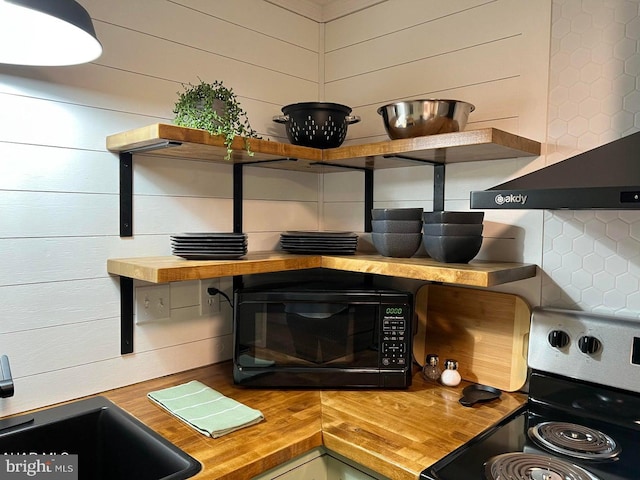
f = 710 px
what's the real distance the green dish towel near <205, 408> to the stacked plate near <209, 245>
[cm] ~45.5 centimeters
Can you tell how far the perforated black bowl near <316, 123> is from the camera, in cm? ~221.0 centimeters
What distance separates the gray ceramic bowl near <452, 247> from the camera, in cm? ~199.3 centimeters
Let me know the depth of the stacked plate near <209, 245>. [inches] ~80.5 inches
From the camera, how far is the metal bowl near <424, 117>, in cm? ~201.7 centimeters
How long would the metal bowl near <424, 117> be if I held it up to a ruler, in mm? ~260 millimeters
